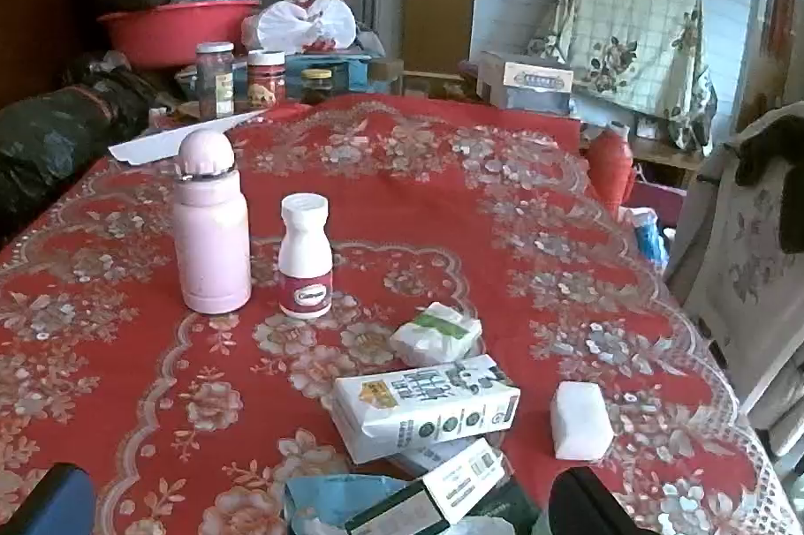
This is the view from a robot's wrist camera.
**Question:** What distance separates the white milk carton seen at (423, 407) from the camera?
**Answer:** 32.7 centimeters.

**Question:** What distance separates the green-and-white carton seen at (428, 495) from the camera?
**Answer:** 22.8 centimeters.

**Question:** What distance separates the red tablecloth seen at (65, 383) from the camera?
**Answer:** 41.8 centimeters.

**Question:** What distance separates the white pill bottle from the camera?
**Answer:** 47.0 centimeters.

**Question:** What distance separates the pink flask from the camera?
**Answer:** 45.1 centimeters.

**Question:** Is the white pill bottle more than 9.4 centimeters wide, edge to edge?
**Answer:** Nope.

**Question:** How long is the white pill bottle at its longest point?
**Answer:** 11.4 centimeters.

